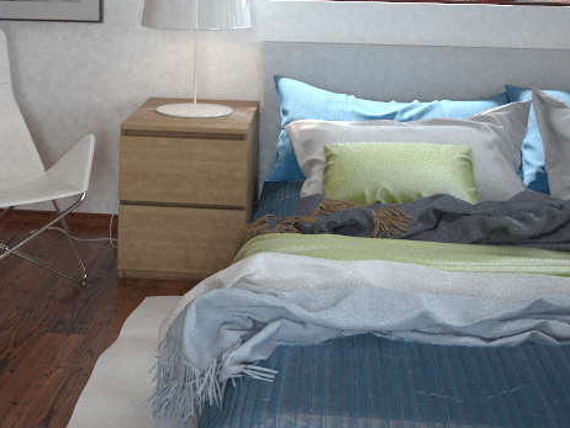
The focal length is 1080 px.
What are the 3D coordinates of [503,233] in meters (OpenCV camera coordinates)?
(0.56, 0.04, 2.94)

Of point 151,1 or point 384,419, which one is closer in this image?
point 384,419

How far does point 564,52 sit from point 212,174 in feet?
4.68

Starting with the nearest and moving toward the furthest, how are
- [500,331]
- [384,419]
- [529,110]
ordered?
1. [384,419]
2. [500,331]
3. [529,110]

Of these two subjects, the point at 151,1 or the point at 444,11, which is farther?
the point at 444,11

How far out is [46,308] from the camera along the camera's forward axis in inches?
136

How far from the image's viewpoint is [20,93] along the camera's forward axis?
426 centimetres

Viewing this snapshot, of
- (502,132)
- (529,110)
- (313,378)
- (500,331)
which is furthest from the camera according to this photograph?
(529,110)

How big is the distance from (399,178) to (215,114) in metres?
0.76

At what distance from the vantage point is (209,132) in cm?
362

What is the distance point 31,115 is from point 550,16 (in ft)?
6.70

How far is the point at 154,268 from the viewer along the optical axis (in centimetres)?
373

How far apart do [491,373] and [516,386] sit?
74 millimetres

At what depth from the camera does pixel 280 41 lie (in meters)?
4.16

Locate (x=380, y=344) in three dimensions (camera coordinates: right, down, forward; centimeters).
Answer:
(20, 26, 245)

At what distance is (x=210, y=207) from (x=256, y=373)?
148 centimetres

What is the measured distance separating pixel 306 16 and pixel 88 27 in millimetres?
862

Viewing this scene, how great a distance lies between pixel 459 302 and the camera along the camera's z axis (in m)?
2.54

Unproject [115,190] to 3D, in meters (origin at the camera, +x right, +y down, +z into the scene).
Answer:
(-0.67, -0.08, 4.34)

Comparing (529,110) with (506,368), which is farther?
(529,110)

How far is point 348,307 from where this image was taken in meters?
2.41

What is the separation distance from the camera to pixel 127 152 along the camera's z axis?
3.64 m

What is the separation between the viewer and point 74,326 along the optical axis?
333 centimetres
